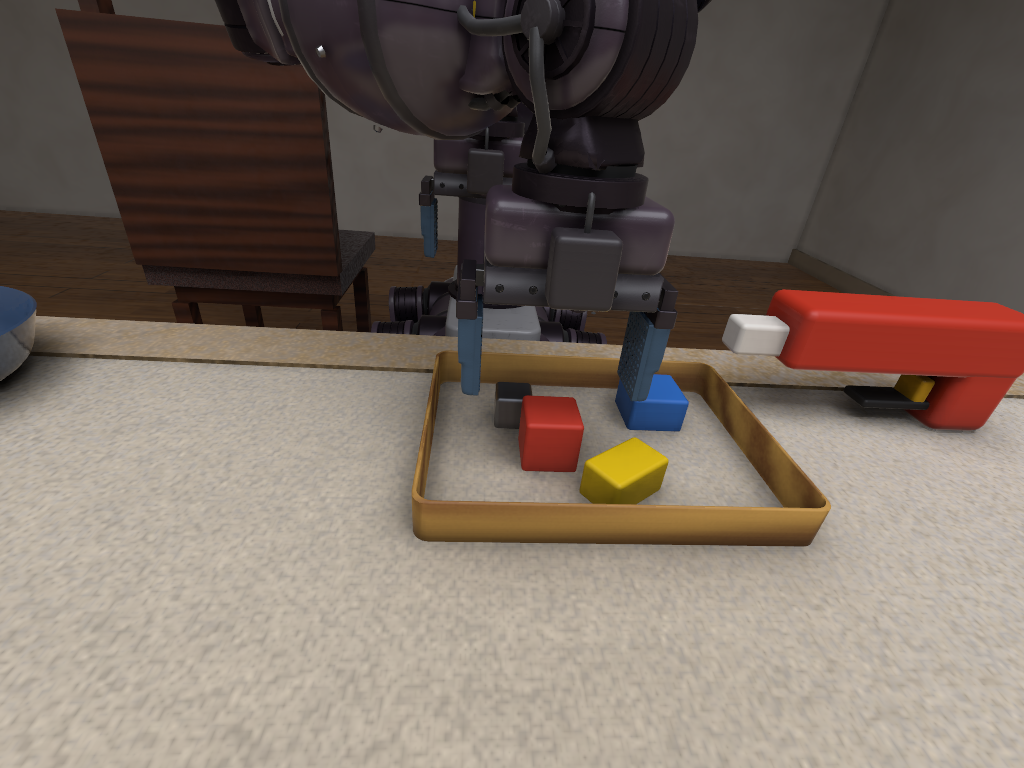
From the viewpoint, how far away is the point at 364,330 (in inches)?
71.10

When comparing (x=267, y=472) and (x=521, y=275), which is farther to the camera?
(x=267, y=472)

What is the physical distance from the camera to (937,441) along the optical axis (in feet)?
1.304

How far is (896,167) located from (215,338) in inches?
157.49

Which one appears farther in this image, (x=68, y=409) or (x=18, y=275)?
(x=18, y=275)

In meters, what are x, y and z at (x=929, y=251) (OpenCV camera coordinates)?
(2.442, -0.775, 2.810)

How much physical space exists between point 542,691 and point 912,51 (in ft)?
14.143

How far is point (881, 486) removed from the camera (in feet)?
1.117

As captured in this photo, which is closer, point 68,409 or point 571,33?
point 571,33

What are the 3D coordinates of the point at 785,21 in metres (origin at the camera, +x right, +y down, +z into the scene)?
(1.816, -2.407, 3.189)

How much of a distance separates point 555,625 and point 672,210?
13.230ft

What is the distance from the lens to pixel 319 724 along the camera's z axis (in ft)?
0.609

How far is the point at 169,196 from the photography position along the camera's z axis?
114.7cm

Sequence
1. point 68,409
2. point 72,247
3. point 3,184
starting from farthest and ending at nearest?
point 3,184
point 72,247
point 68,409

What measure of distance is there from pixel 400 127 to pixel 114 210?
4495 millimetres

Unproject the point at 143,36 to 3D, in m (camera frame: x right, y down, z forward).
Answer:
(-0.761, -0.717, 0.992)

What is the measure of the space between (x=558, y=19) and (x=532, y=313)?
2.649ft

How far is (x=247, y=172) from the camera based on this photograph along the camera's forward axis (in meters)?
1.130

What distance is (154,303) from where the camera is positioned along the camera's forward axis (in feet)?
7.613

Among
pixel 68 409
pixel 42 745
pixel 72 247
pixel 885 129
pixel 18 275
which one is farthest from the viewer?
pixel 885 129

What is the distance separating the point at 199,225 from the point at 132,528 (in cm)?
118.2

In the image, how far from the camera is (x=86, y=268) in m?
2.647

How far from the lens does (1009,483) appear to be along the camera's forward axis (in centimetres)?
35.5
